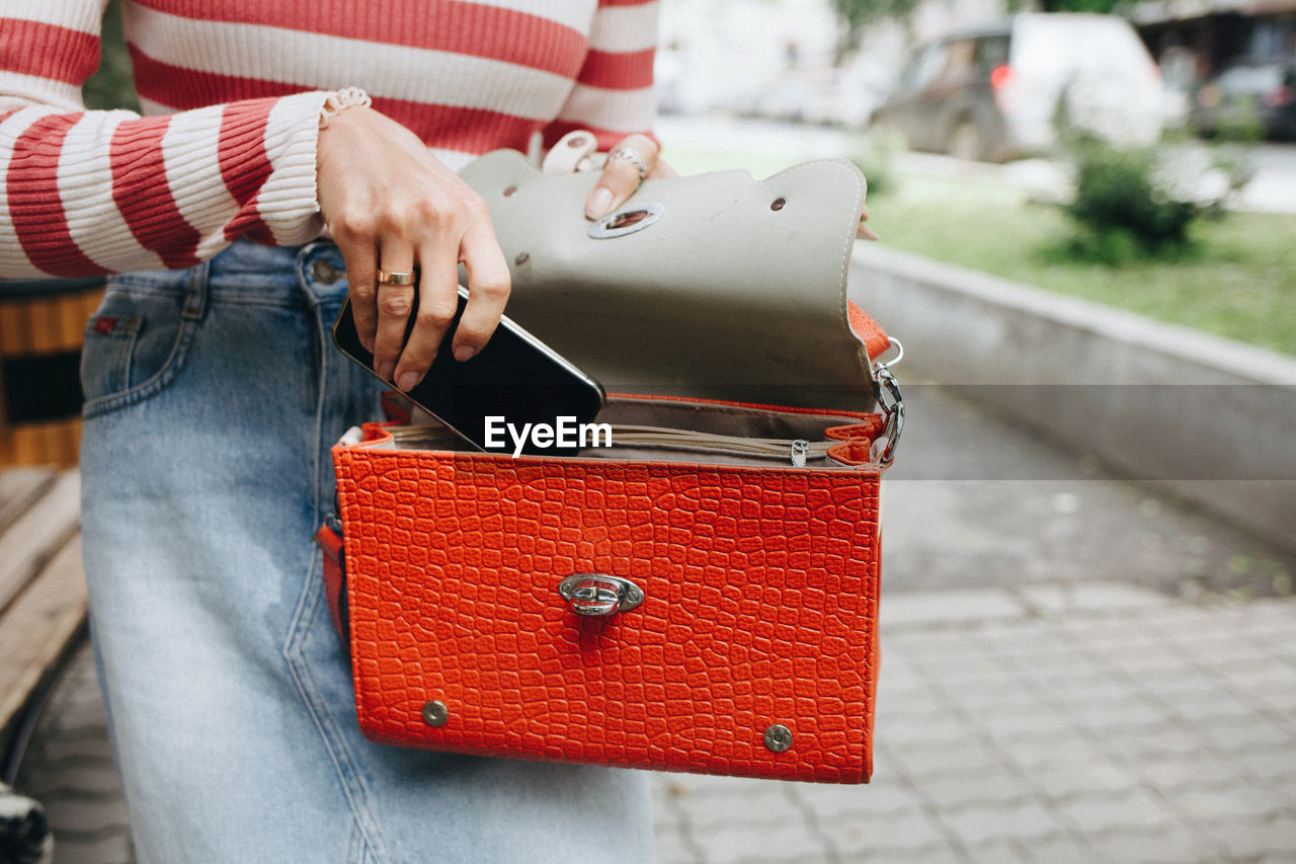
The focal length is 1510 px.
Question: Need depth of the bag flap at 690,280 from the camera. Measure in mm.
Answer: 664 millimetres

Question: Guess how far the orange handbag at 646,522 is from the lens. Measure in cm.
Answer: 66.1 centimetres

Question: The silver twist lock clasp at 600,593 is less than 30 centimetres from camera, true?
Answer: no

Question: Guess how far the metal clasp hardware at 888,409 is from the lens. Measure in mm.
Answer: 675 millimetres

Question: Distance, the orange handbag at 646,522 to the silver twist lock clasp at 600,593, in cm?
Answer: 3.8 centimetres

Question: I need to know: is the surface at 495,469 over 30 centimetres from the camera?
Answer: yes

